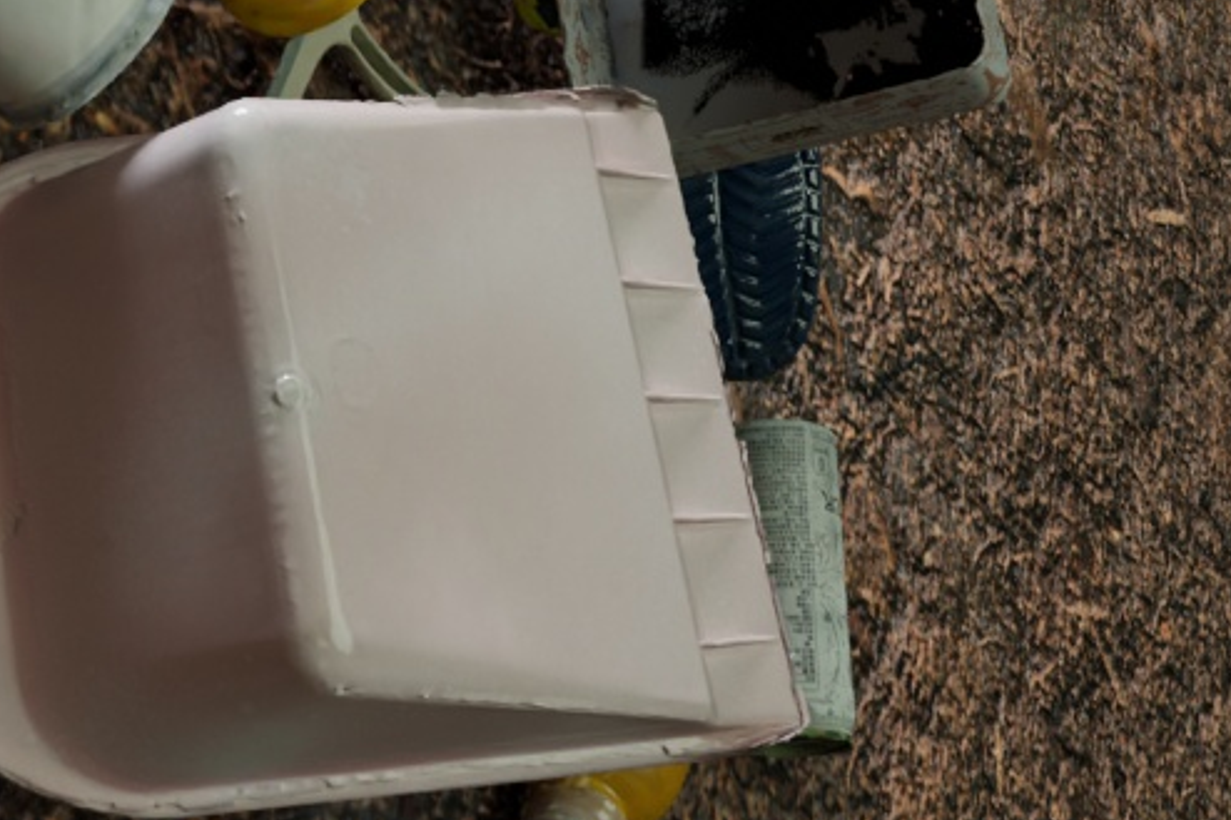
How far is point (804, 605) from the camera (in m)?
1.021
